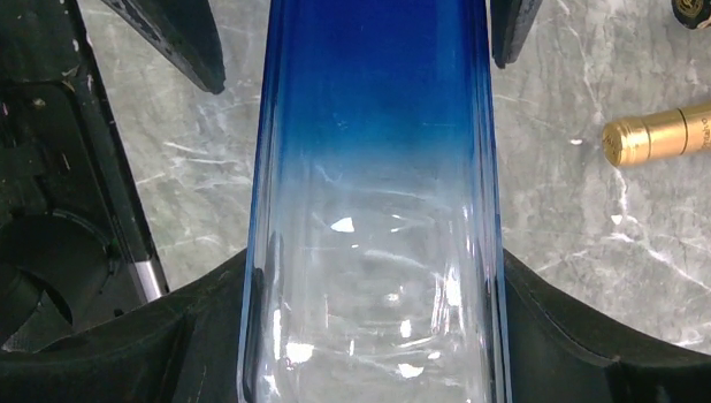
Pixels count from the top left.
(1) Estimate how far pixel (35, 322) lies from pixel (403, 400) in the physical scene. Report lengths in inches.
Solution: around 7.1 in
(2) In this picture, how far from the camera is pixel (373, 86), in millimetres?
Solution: around 116 mm
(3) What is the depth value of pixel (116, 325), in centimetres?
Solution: around 9.0 cm
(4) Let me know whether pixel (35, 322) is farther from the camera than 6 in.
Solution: yep
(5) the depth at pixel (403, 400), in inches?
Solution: around 4.0 in
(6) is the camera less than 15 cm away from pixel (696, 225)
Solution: nope
